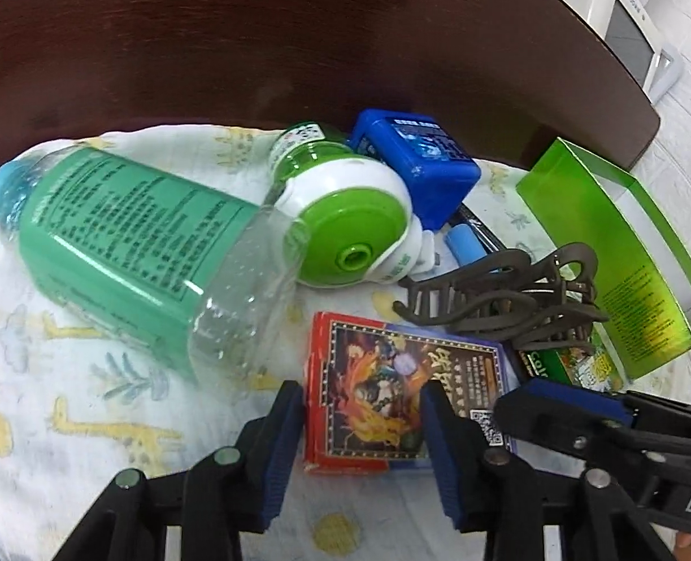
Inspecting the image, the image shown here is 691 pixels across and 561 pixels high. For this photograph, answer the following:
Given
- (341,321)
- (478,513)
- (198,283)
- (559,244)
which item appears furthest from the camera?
(559,244)

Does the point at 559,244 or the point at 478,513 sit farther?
the point at 559,244

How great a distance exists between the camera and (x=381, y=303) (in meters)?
0.165

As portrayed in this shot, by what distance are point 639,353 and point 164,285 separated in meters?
0.304

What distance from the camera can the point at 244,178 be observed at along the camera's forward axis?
0.593 feet

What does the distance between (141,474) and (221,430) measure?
0.151 feet

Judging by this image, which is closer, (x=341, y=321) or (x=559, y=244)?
(x=341, y=321)

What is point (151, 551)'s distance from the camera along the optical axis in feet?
0.157

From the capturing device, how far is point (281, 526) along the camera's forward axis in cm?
9.5

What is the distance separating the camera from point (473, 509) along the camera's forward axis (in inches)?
2.32

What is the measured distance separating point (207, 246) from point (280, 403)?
0.052m

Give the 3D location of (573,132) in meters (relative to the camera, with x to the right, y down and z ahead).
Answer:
(0.213, -0.147, 0.256)

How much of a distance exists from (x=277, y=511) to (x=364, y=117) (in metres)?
0.175

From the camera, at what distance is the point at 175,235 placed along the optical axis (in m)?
0.084

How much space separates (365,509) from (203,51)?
204mm

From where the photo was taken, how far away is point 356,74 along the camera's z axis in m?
0.164

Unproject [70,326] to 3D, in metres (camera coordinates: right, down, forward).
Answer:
(-0.115, 0.016, 0.110)

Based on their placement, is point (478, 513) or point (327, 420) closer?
point (478, 513)

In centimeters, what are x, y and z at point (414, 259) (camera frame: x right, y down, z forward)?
(3.0, -0.9, 14.8)

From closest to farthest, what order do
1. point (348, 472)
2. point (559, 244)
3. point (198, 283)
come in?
point (198, 283) → point (348, 472) → point (559, 244)

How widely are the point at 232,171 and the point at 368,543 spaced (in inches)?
7.36

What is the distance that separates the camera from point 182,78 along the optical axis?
13.1 centimetres

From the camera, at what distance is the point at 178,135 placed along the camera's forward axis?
5.82 inches
